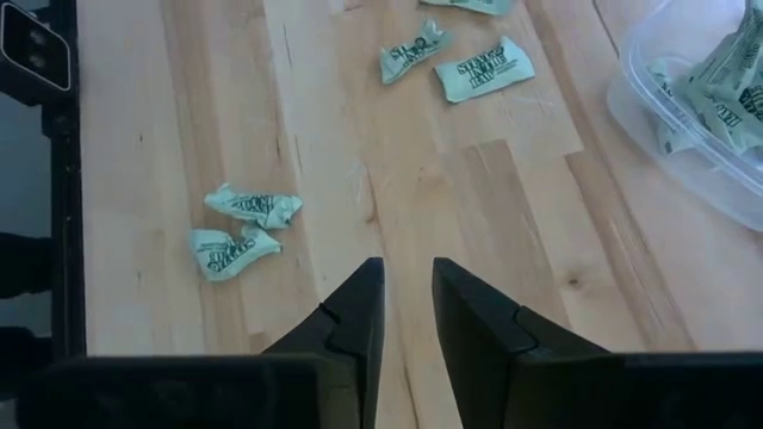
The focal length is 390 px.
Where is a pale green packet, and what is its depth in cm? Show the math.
Location: (498, 67)
Opposite edges: (443, 83), (526, 53)
Size in pixels = √((526 − 443)² + (83 − 53)²) = 88 px
True size ≈ 5.8 cm
Depth = focal length × true size / size in pixels = 390 × 5.8 / 88 = 25.7 cm
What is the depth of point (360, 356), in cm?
5.8
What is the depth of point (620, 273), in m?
0.216
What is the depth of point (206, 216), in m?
0.242
